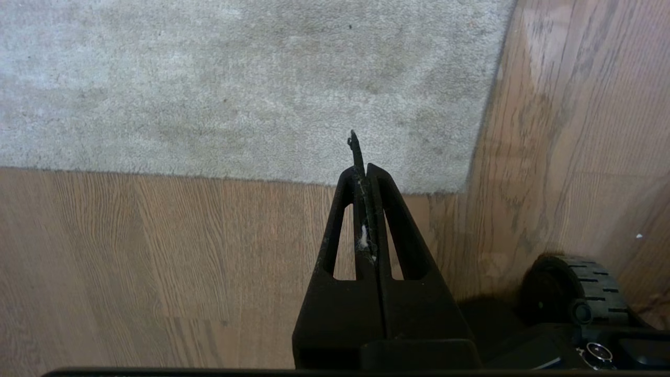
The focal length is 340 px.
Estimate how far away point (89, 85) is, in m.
0.435
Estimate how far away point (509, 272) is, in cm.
54.8
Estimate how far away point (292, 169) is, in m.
0.473
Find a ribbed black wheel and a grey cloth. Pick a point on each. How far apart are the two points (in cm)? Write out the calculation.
Ribbed black wheel: at (566, 279), depth ≈ 45.5 cm
Grey cloth: at (159, 87), depth ≈ 43.1 cm
Gap in the image plane ≈ 59.7 cm
Depth gap = 45.5 − 43.1 = 2.4 cm
Total distance = √(gap in the image plane² + depth gap²) = √(59.7² + 2.4²) = 59.7 cm
